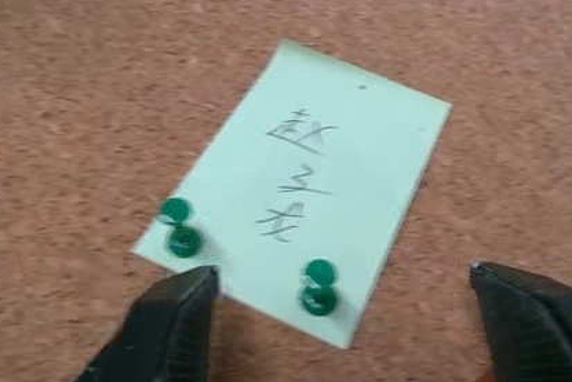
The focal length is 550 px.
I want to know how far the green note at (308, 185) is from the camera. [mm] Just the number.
131
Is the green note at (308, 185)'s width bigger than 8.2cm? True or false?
False
